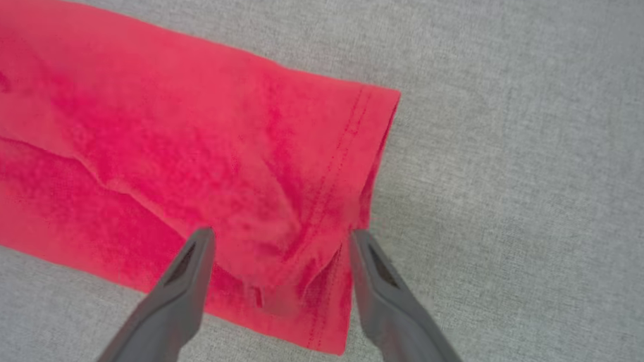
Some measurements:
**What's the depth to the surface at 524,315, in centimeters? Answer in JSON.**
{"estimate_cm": 18.3}

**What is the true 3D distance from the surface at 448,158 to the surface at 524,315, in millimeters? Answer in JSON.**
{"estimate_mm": 84}

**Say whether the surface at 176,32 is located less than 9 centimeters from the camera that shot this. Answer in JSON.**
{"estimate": false}

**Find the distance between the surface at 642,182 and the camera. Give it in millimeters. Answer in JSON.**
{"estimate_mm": 198}

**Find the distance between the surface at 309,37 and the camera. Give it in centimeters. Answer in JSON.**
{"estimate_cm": 19.3}

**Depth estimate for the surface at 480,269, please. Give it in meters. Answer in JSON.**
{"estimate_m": 0.184}

